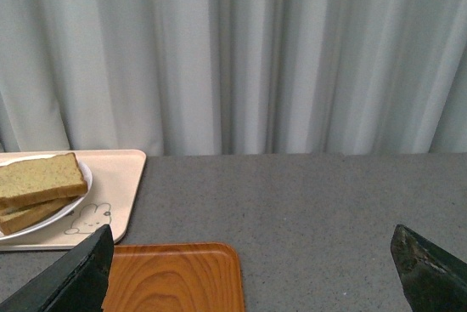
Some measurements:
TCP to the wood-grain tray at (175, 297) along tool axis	19 centimetres.
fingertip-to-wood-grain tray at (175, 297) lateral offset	6 centimetres to the left.
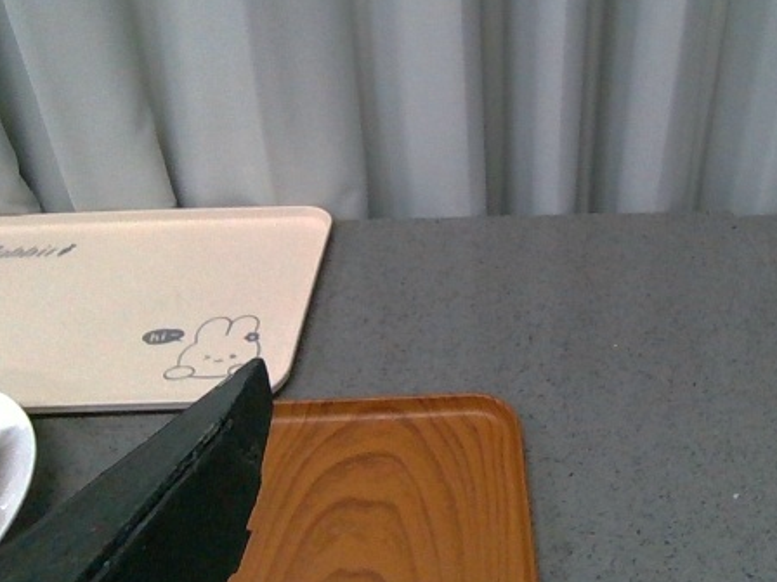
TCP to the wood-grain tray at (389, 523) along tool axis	18 centimetres.
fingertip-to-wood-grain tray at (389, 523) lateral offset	6 centimetres to the left.
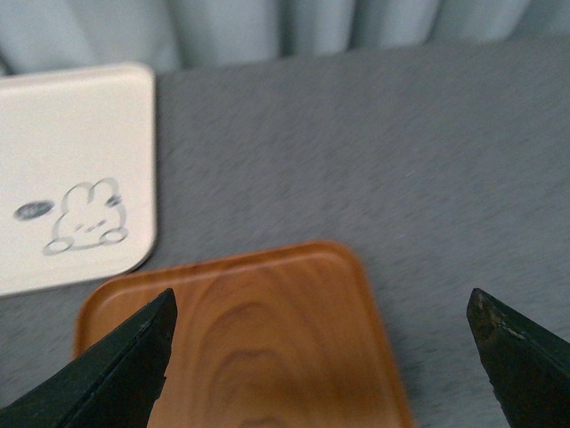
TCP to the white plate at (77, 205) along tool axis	21 centimetres.
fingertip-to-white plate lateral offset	20 centimetres to the left.
